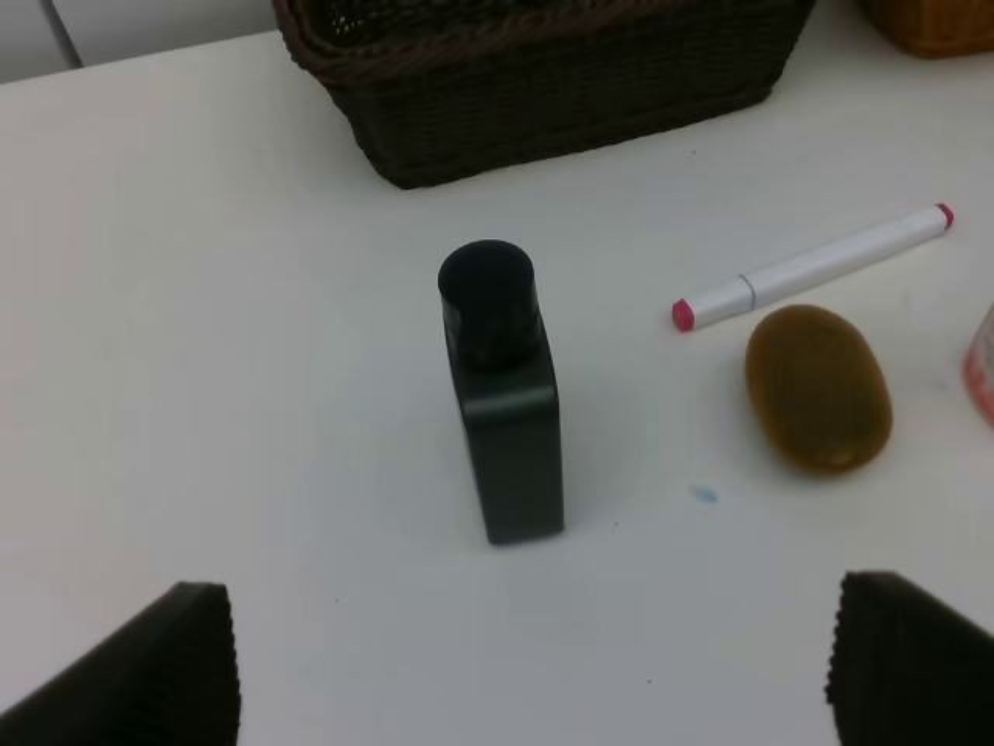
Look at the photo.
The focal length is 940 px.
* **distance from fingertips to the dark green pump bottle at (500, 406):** 0.197m
